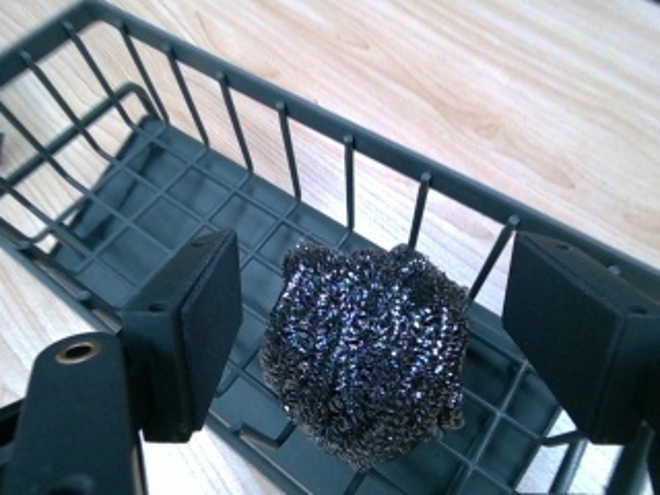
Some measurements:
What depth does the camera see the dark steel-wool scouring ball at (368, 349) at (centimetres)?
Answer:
Maybe 11.3 cm.
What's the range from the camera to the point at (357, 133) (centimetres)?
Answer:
That's 13.8 cm.
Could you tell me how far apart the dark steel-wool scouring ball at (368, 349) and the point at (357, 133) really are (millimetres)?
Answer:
That's roughly 66 mm.
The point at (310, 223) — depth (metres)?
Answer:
The depth is 0.217 m.
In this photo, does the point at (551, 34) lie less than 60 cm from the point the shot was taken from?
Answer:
Yes
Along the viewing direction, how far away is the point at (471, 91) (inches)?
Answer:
It's 11.1 in away.
